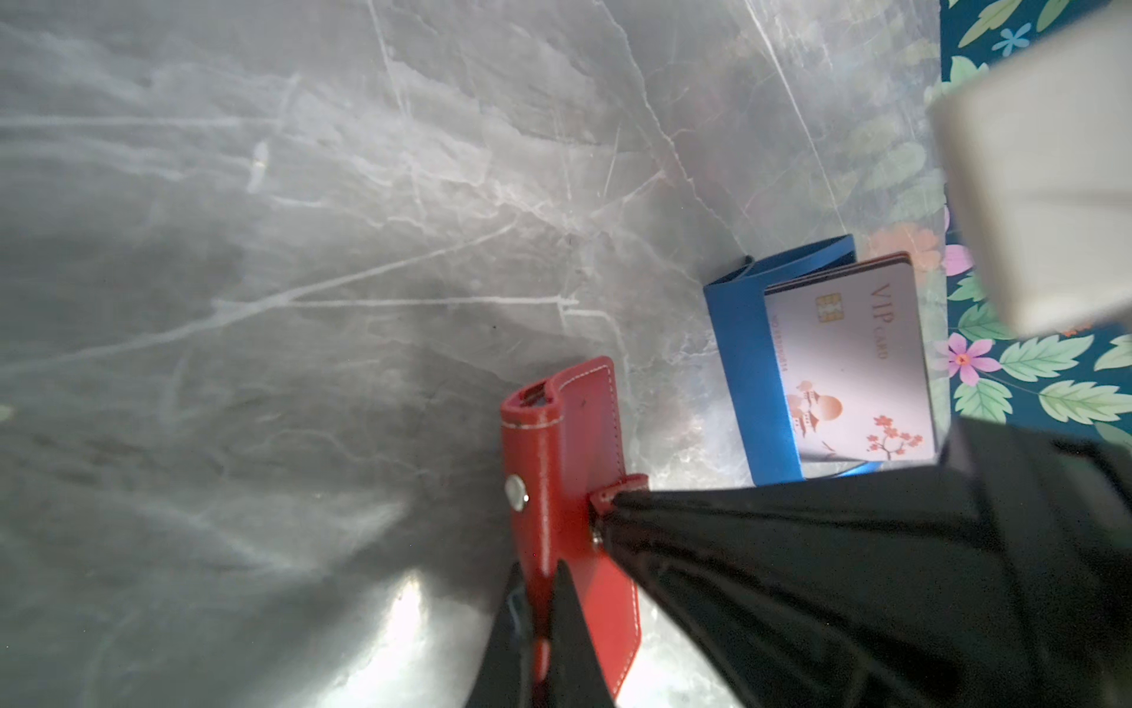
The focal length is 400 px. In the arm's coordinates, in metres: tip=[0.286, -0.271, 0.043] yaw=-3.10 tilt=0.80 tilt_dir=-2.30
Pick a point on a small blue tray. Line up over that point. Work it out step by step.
Small blue tray: at (740, 369)
Spot straight below the gripper: (496, 539)
Gap right in the image ≈ 0.124 m
Gap up in the image ≈ 0.050 m
Image right, in the arm's axes = (cos(yaw), sin(yaw)) = (cos(-3.10), sin(-3.10)) = (-0.999, -0.042)
Image up, in the arm's axes = (-sin(yaw), cos(yaw)) = (0.042, -0.999)
Move = gap right · image right + gap up · image up = 0.124 · (-0.999, -0.042) + 0.050 · (0.042, -0.999) = (-0.122, -0.055) m
Goal = tip + move = (0.286, -0.271) + (-0.122, -0.055) = (0.164, -0.326) m
Length of the move = √((-0.122)² + (-0.055)²) = 0.134 m
Already lined up (within 0.02 m)? 0.134 ≥ 0.02, so no
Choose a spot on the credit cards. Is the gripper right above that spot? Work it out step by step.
Credit cards: at (852, 369)
Spot straight below the gripper: (496, 539)
Gap right in the image ≈ 0.151 m
Gap up in the image ≈ 0.049 m
Image right, in the arm's axes = (cos(yaw), sin(yaw)) = (cos(-3.10), sin(-3.10)) = (-0.999, -0.042)
Image up, in the arm's axes = (-sin(yaw), cos(yaw)) = (0.042, -0.999)
Move = gap right · image right + gap up · image up = 0.151 · (-0.999, -0.042) + 0.049 · (0.042, -0.999) = (-0.149, -0.055) m
Goal = tip + move = (0.286, -0.271) + (-0.149, -0.055) = (0.137, -0.326) m
Length of the move = √((-0.149)² + (-0.055)²) = 0.159 m
Lined up (within 0.02 m)? 0.159 ≥ 0.02, so no
